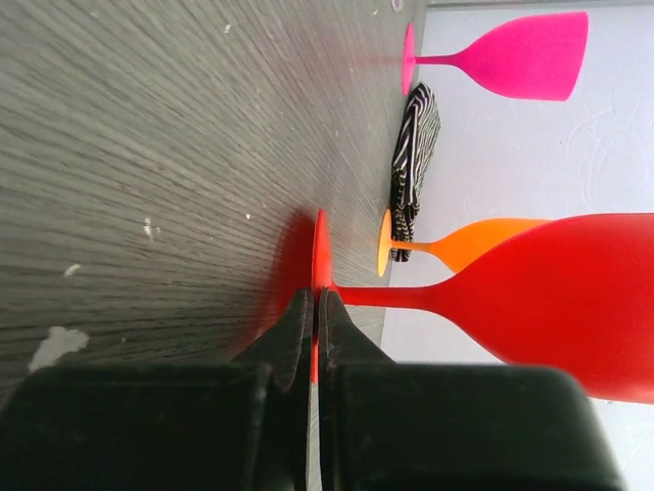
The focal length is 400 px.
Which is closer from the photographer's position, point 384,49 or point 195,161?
point 195,161

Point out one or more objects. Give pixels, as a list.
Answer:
- red wine glass (552, 297)

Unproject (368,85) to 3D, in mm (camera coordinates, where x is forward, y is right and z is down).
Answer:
(270, 32, -111)

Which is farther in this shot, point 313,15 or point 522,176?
point 522,176

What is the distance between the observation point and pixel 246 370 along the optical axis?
0.036 m

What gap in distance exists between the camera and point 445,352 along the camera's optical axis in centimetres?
58.2

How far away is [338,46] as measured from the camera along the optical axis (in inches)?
7.61

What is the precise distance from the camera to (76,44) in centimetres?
6.0

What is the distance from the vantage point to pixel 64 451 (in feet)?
0.100

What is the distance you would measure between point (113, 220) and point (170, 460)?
0.054 metres

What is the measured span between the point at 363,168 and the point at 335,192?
0.236 ft

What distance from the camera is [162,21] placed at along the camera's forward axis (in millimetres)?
77

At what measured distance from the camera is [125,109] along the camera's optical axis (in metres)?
0.071

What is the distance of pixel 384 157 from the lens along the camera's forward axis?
1.226ft

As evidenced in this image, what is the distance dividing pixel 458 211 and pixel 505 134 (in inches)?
5.40

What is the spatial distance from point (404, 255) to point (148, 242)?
0.487 metres

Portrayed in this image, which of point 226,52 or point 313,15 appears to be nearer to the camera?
point 226,52

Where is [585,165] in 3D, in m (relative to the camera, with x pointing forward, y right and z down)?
(0.572, 0.379, -0.122)
